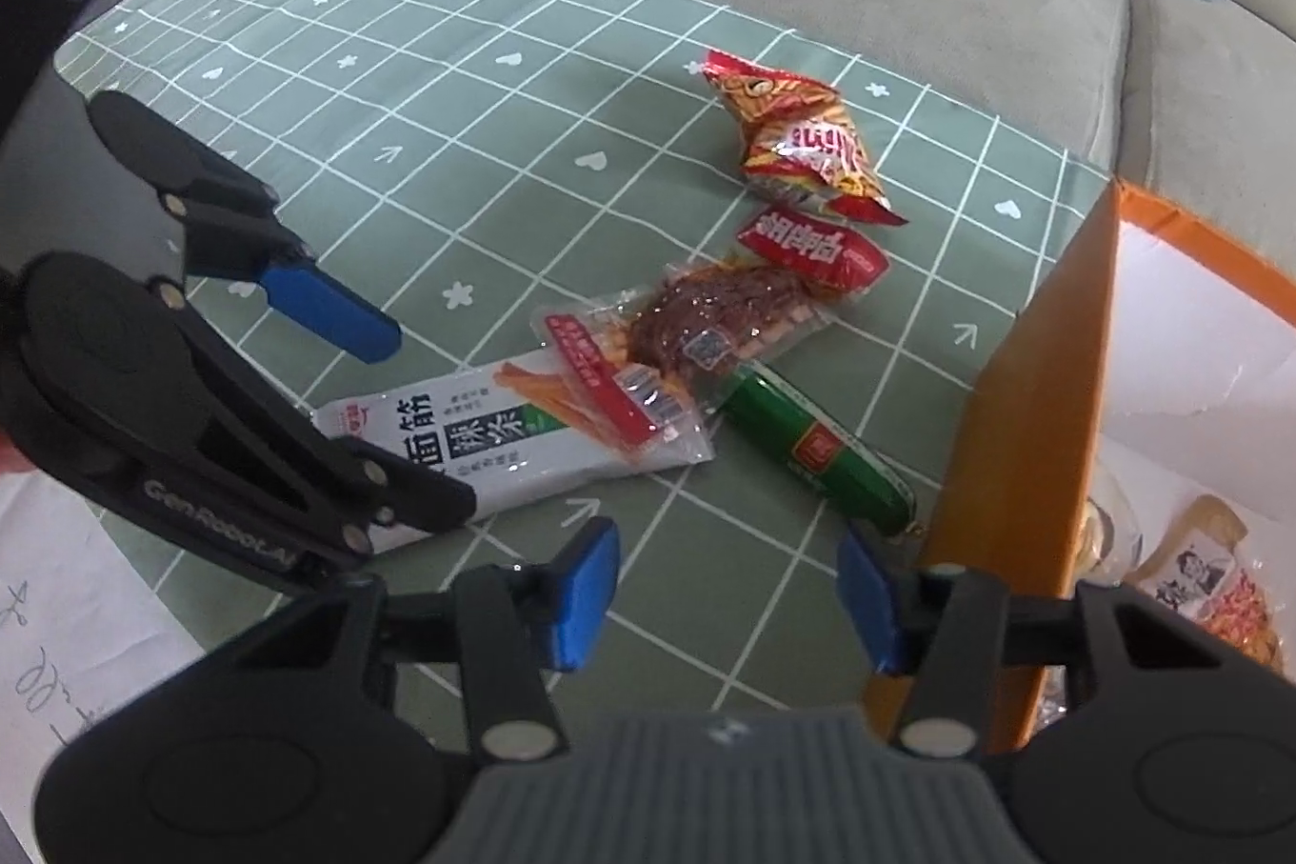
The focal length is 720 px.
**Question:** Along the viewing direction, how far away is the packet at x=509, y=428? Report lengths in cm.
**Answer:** 23.5

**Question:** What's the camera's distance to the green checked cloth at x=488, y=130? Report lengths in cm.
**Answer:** 33.0

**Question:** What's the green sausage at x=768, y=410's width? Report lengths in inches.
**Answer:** 0.9

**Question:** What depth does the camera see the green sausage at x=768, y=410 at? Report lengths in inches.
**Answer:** 9.5

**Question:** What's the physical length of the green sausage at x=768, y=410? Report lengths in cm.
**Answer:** 7.7

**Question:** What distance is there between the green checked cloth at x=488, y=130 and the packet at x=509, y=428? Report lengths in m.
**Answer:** 0.175

